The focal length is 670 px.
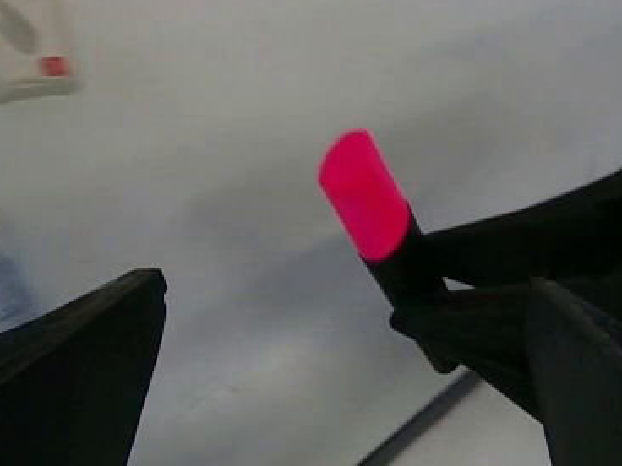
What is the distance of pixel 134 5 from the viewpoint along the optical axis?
0.31 m

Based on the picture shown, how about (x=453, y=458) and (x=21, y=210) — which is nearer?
(x=21, y=210)

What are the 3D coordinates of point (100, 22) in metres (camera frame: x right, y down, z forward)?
(-0.093, -0.094, 0.301)

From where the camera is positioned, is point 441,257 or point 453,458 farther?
point 453,458

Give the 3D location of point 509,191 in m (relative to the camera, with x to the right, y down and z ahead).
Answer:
(0.143, -0.030, 0.466)

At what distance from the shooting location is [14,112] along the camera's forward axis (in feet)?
0.91

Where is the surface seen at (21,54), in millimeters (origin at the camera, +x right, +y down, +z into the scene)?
(-113, -70, 266)

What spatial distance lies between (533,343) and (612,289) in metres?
0.06

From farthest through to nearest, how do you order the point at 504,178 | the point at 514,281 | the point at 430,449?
the point at 504,178
the point at 430,449
the point at 514,281

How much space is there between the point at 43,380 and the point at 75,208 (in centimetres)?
20.1

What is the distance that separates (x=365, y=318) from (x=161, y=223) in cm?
13.1

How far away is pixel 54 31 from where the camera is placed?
27.6 centimetres

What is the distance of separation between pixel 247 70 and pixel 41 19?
0.10 meters

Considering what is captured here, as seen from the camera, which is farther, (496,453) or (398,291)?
(496,453)

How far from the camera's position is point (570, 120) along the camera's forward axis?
0.52m

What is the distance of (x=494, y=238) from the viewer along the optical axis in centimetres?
23.0

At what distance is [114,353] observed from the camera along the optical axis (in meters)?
0.13

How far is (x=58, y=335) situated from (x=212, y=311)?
217 millimetres

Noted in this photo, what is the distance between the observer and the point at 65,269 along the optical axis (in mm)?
285

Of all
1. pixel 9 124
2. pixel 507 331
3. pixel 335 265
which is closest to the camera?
pixel 507 331

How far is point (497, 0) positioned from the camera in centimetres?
47.5

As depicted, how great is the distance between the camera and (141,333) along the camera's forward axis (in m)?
0.14

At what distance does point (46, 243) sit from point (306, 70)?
0.544 feet
